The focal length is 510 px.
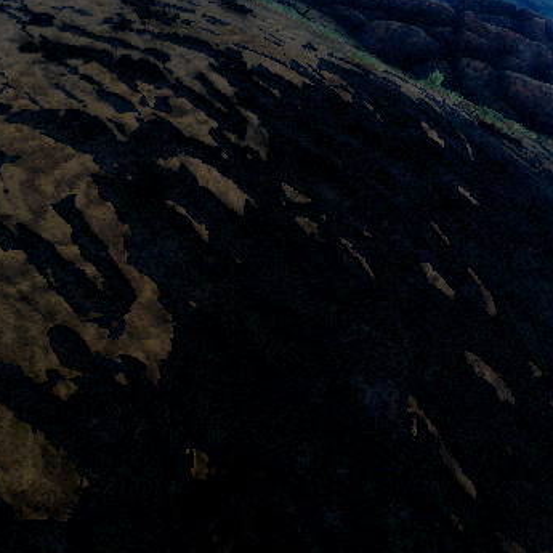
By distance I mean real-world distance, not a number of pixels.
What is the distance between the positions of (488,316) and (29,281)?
15.4 feet

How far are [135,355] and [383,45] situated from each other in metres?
14.8

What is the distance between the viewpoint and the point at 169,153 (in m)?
4.86

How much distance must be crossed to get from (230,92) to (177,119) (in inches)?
48.8

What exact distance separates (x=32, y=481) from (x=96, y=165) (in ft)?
8.94

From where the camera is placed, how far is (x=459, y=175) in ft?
25.4

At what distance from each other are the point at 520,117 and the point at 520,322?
12.8 m

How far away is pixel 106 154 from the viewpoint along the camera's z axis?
14.6 ft

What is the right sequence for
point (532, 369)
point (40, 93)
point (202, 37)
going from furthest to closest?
point (202, 37)
point (532, 369)
point (40, 93)

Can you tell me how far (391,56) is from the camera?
1551 centimetres

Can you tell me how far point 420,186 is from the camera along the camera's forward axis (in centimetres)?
696

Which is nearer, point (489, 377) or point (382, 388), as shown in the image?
point (382, 388)

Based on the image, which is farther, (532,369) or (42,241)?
(532,369)

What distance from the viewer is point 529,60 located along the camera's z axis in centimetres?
1706

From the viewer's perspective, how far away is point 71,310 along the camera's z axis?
3.08 meters

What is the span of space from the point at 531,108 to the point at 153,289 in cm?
1625

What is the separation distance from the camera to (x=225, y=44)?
24.9 feet

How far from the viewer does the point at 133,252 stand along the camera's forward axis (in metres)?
3.71

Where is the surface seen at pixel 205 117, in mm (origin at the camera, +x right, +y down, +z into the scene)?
(-749, -1695, 5649)

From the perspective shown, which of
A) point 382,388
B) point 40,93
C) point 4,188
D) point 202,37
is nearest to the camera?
point 4,188

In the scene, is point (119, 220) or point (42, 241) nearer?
point (42, 241)

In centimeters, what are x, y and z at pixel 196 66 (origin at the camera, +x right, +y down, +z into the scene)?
(-98, -259, 655)

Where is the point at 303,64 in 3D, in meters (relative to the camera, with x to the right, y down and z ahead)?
(0.43, -3.19, 7.93)
